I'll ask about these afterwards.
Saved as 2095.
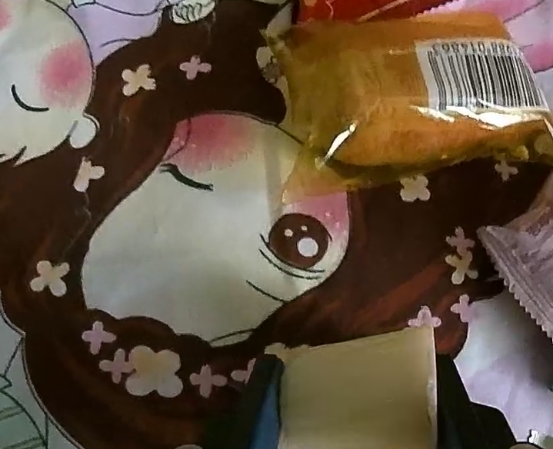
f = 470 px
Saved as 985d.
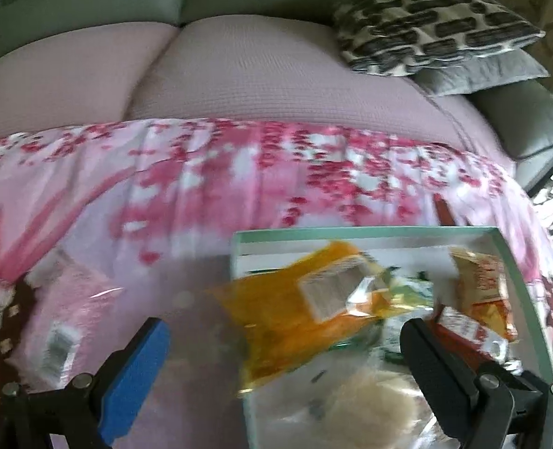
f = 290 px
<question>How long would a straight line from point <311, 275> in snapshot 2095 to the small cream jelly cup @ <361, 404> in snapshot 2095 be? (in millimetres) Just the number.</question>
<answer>57</answer>
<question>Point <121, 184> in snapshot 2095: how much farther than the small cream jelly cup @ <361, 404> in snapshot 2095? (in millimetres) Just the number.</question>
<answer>53</answer>
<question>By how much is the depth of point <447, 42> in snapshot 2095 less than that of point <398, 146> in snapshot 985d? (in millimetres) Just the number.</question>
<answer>214</answer>
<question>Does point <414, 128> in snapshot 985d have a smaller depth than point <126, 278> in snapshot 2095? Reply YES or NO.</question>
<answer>NO.</answer>
